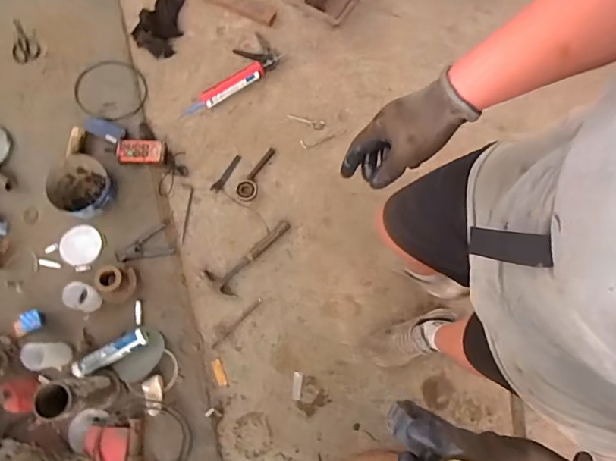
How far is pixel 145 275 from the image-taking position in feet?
4.631

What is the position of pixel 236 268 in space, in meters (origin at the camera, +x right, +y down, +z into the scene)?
(-0.230, 0.120, 1.441)

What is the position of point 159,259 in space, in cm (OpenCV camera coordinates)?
(-47.2, 9.3, 143.1)

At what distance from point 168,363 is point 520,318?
1094 mm

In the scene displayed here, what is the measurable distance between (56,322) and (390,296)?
3.391 ft

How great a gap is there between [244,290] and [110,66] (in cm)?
101.5

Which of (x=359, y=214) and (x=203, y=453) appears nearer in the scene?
(x=203, y=453)

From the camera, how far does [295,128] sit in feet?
5.219

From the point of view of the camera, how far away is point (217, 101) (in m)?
1.595

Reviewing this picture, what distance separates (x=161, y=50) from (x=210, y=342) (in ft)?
3.618

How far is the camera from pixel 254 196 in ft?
4.957

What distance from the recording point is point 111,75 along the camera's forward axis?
1.685 meters

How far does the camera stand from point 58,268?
1.433 meters

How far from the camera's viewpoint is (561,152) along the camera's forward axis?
1.517 feet

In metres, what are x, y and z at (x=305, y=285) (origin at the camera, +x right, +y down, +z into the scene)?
(-0.008, 0.175, 1.431)

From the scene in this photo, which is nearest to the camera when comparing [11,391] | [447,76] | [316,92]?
[447,76]

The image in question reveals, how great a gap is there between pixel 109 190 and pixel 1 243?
40.7 centimetres

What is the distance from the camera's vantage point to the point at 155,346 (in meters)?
1.343

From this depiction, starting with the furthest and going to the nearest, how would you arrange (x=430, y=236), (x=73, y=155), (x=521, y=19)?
(x=73, y=155)
(x=430, y=236)
(x=521, y=19)

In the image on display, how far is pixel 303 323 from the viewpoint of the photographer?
139.3cm

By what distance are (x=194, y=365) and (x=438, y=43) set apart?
145.7 cm

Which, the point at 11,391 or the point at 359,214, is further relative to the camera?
the point at 359,214

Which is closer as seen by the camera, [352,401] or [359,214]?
[352,401]
